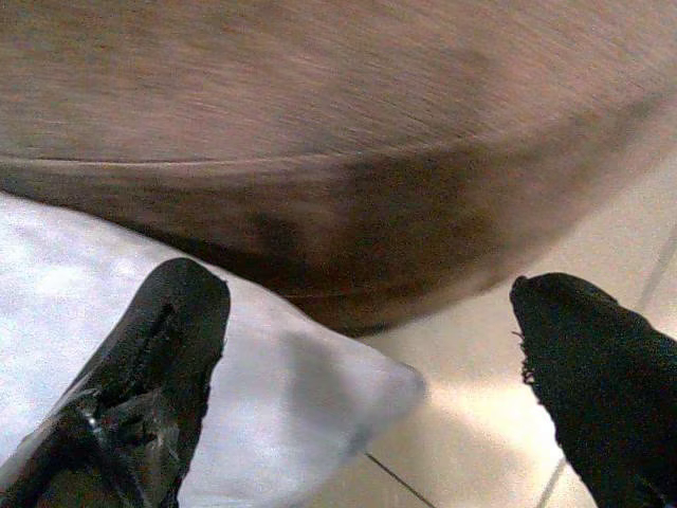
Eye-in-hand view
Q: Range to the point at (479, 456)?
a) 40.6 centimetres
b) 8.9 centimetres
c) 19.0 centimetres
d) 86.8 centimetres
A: a
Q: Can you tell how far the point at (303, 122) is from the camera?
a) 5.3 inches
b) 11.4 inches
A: a
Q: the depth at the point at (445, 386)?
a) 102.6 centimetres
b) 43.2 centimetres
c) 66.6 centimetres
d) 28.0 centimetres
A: b
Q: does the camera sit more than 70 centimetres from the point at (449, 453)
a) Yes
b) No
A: b
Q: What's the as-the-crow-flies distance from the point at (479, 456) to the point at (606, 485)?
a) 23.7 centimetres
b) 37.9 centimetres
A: b
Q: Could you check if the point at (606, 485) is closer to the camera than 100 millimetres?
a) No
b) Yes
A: b
